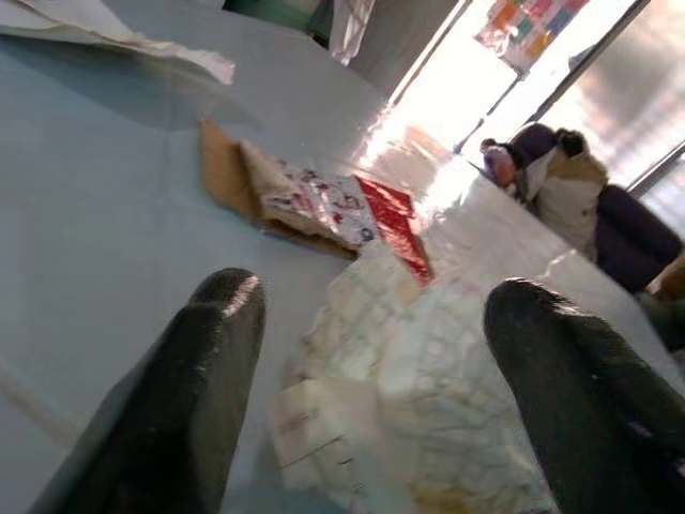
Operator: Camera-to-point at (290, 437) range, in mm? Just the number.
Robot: 132
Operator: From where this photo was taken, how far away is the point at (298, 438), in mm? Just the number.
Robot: 132
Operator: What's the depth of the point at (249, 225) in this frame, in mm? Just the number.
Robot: 212
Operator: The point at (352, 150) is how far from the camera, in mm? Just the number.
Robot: 405
